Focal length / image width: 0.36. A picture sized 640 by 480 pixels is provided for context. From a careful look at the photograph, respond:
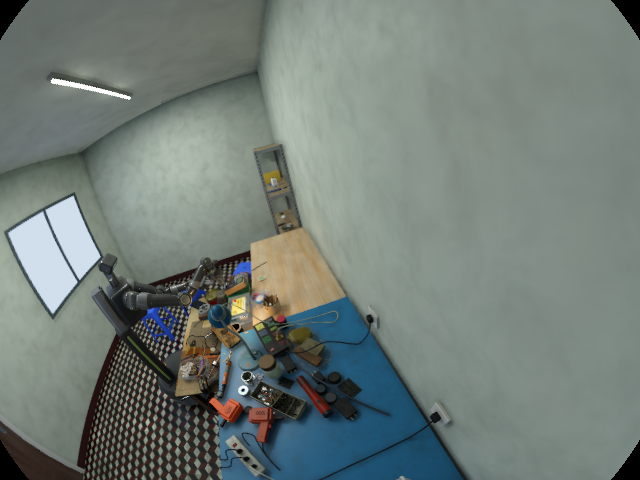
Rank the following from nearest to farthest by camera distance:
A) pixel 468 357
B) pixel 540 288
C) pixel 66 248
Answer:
pixel 540 288
pixel 468 357
pixel 66 248

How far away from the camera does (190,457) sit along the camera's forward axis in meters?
0.959

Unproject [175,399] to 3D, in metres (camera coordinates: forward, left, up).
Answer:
(1.309, 1.219, -1.345)

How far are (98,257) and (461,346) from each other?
4034mm

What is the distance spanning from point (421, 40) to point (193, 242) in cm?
368.3

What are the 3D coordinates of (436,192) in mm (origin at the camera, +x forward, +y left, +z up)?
(370, -212, 86)

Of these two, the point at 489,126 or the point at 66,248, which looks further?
the point at 66,248

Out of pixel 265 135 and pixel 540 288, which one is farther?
pixel 265 135

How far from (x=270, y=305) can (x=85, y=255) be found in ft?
9.952

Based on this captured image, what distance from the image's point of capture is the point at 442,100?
269mm

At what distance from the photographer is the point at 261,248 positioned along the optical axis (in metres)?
2.153

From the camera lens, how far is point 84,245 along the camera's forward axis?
1.955 m

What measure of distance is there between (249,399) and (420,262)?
0.935 m

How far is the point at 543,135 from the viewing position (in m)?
0.141

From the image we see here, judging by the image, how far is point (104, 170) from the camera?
225.3 cm

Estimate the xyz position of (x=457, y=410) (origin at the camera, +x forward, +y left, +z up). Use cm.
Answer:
(42.2, -38.1, -47.2)

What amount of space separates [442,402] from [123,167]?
13.475ft

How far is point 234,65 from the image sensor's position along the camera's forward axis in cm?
195.7

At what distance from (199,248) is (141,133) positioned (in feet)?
6.643

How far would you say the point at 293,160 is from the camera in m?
1.825

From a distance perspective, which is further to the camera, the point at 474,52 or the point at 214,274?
the point at 214,274

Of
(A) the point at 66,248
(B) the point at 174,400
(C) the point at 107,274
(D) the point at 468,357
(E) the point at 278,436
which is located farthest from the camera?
(A) the point at 66,248

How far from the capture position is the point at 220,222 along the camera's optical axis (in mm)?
3216
